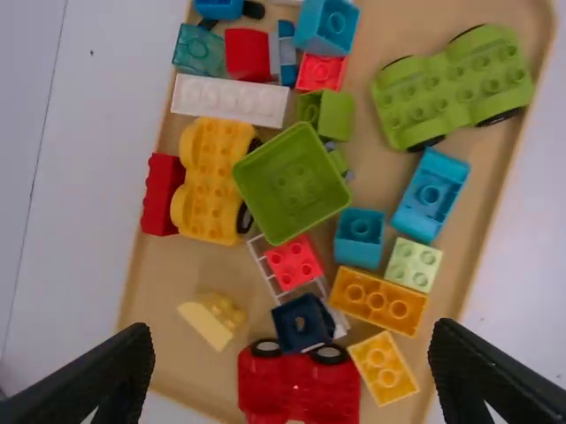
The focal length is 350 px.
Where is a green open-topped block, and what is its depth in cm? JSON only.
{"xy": [292, 185], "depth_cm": 25.1}
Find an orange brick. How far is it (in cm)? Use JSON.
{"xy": [379, 303], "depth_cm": 24.8}
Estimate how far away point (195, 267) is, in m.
0.306
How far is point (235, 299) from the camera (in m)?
0.298
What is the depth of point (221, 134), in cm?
26.5
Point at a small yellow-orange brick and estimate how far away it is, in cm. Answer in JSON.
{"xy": [382, 366], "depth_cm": 24.8}
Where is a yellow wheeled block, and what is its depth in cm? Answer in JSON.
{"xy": [210, 162], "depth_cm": 27.0}
